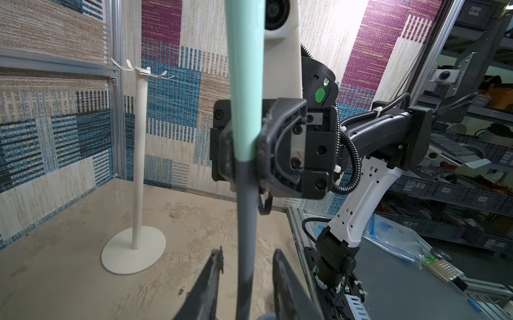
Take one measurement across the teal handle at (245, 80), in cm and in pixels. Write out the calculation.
True size ≈ 1.1 cm
Endpoints: (230, 80), (262, 80)
Size in pixels = 262 − 230 = 32 px
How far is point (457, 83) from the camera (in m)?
0.549
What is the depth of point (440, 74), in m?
0.562
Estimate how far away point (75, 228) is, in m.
0.477
